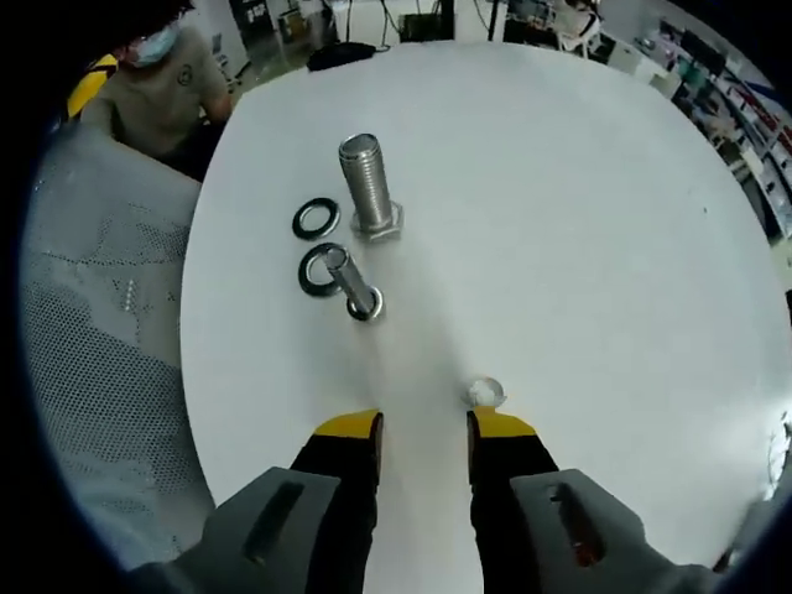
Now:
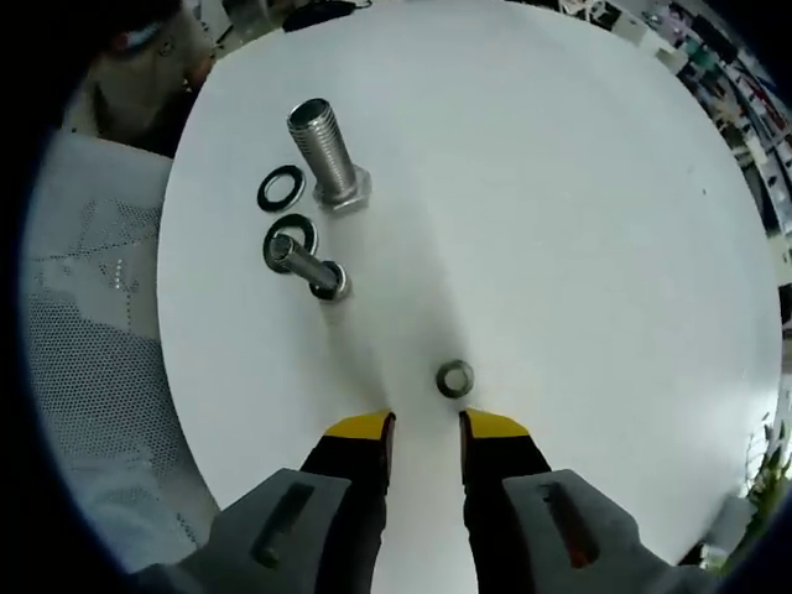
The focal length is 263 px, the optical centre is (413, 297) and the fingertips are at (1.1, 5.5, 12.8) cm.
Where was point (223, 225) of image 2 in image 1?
[255, 249]
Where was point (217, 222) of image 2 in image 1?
[248, 245]
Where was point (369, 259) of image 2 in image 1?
[402, 285]
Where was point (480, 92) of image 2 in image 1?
[492, 137]
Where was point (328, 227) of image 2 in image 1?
[364, 255]
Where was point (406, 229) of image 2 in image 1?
[435, 259]
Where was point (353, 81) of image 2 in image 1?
[376, 123]
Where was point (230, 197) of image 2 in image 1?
[262, 224]
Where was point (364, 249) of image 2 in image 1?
[398, 276]
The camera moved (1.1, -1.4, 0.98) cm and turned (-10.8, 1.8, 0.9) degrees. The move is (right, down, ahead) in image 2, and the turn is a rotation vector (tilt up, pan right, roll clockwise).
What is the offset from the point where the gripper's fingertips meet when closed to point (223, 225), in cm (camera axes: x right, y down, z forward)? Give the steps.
Match in image 1: (255, 249)
Lens distortion: too large to triangulate
Depth by eye ~ 13.9 cm
Right of the camera ~ -12.9 cm
Down from the camera ~ -4.9 cm
Offset = (right, down, depth) - fingertips = (-12.9, -4.9, 13.9) - (1.1, 5.5, 12.8) = (-14.0, -10.4, 1.1) cm
Would closing now pinch that exact spot? no
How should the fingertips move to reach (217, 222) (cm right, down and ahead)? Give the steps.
Match in image 1: (248, 245)
Lens distortion: too large to triangulate
Depth by eye ~ 14.0 cm
Right of the camera ~ -13.7 cm
Down from the camera ~ -5.3 cm
Offset = (right, down, depth) - fingertips = (-13.7, -5.3, 14.0) - (1.1, 5.5, 12.8) = (-14.8, -10.8, 1.2) cm
Would closing now pinch that exact spot? no
